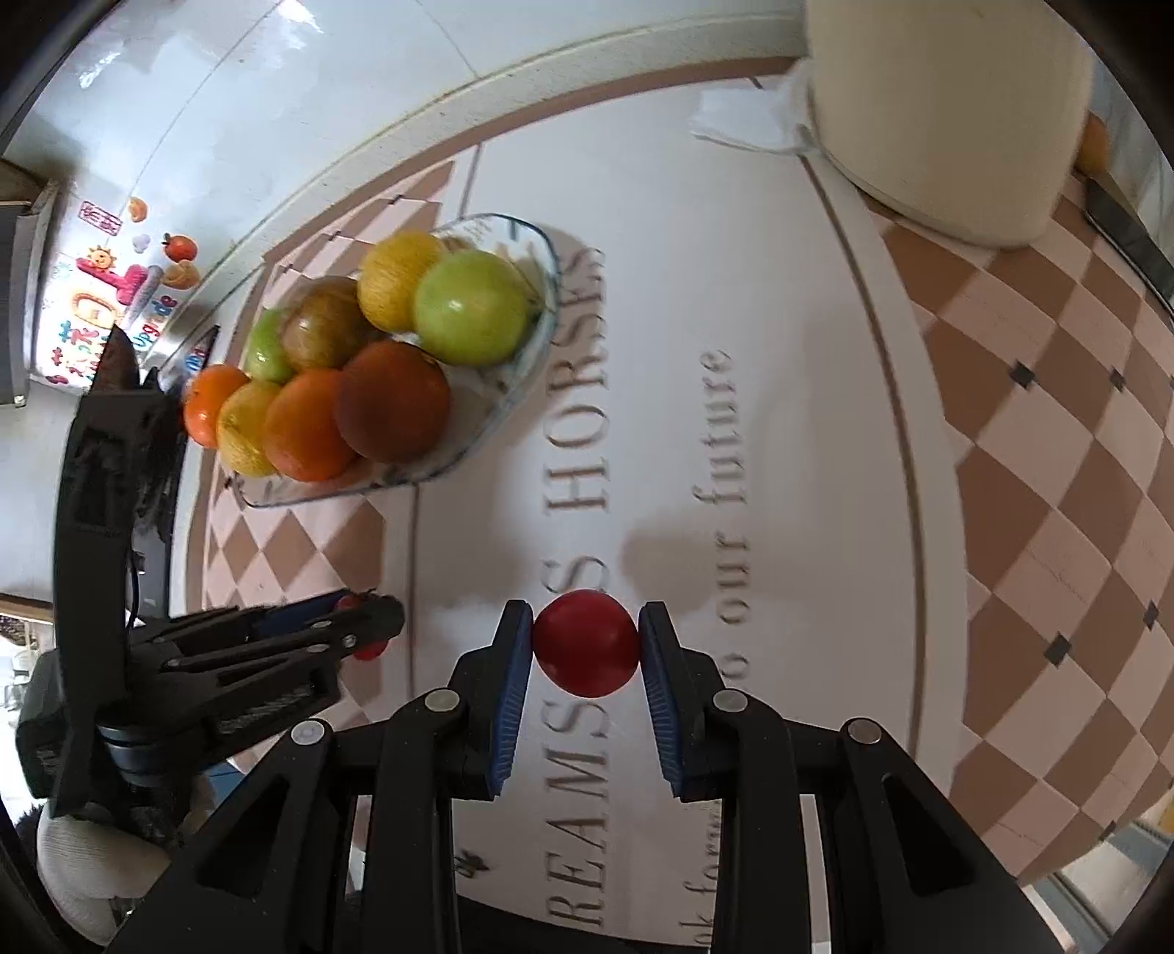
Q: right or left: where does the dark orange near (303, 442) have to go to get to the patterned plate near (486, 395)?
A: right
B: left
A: A
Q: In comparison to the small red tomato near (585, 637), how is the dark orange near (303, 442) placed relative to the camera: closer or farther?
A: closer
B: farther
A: B
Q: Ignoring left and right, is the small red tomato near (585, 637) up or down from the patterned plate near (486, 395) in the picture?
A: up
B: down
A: B
